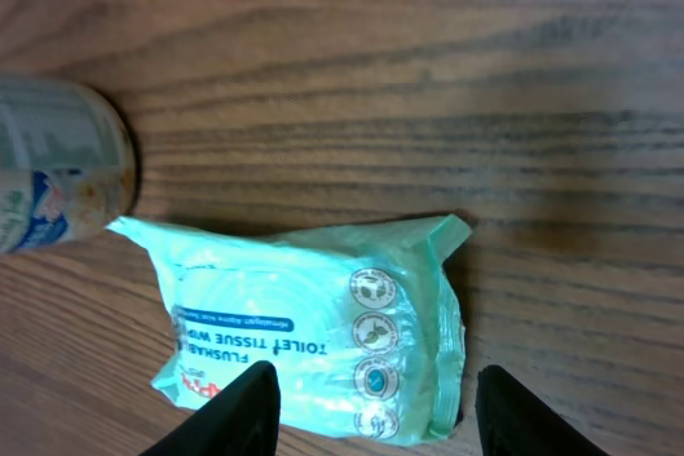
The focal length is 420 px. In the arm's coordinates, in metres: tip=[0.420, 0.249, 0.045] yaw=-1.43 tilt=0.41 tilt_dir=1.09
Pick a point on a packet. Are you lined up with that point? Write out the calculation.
Packet: at (326, 301)
Going straight down, the gripper lands at: (418, 327)
Offset right in the image ~ -0.029 m
Offset up in the image ~ 0.005 m
Image right, in the arm's axes = (cos(yaw), sin(yaw)) = (cos(-1.43), sin(-1.43)) = (0.140, -0.990)
Image up, in the arm's axes = (-sin(yaw), cos(yaw)) = (0.990, 0.140)
Move = offset right * image right + offset up * image up = -0.029 * (0.140, -0.990) + 0.005 * (0.990, 0.140) = (0.001, 0.029) m
Target = tip + move = (0.420, 0.249) + (0.001, 0.029) = (0.421, 0.278) m
Length of the move = sqrt(0.001**2 + 0.029**2) = 0.029 m
Lined up (within 0.02 m)? 0.029 >= 0.02, so no
